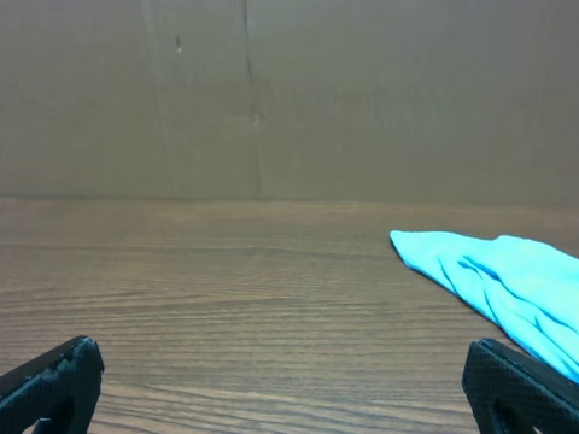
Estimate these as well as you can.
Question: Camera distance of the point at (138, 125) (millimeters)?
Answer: roughly 615 millimeters

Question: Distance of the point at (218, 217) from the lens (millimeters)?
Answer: roughly 592 millimeters

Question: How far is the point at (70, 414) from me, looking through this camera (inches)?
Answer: roughly 3.2 inches

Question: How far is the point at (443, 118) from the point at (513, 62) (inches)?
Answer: roughly 4.3 inches

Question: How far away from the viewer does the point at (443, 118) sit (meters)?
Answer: roughly 0.563 meters

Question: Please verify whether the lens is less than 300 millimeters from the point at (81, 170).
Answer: no

